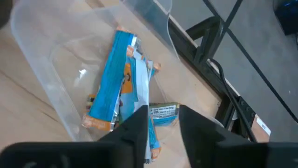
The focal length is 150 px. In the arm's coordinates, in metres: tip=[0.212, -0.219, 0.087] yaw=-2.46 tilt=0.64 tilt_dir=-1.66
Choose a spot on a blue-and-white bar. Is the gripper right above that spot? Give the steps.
Blue-and-white bar: at (139, 93)
Spot straight below the gripper: (121, 105)
Error right in the picture ≈ 0.001 m
Error up in the picture ≈ 0.014 m
Picture right, in the arm's axes = (cos(yaw), sin(yaw)) = (cos(-2.46), sin(-2.46)) = (-0.777, -0.630)
Picture up, in the arm's axes = (-sin(yaw), cos(yaw)) = (0.630, -0.777)
Move = error right · picture right + error up · picture up = 0.001 · (-0.777, -0.630) + 0.014 · (0.630, -0.777) = (0.008, -0.012) m
New position = tip + move = (0.212, -0.219) + (0.008, -0.012) = (0.220, -0.231) m
Distance to move = √(0.008² + (-0.012)²) = 0.014 m
Lined up (within 0.02 m)? 0.014 < 0.02, so yes
